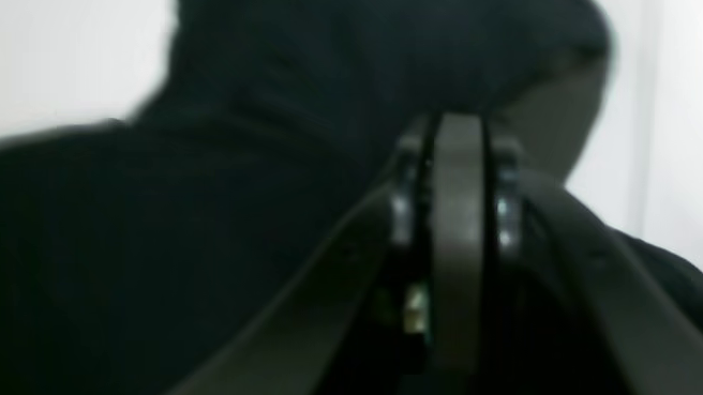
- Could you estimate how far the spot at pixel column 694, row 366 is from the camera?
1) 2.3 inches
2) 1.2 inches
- 1
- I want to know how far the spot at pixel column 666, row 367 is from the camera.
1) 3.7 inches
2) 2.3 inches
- 2
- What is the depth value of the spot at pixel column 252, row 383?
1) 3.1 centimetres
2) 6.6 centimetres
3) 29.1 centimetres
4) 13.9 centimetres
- 2
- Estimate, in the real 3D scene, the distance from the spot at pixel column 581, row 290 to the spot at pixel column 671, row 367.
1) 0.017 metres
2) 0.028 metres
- 1
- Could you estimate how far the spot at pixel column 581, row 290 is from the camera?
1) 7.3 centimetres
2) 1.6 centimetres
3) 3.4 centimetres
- 1
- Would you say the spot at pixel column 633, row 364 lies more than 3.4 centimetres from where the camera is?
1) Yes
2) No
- 1
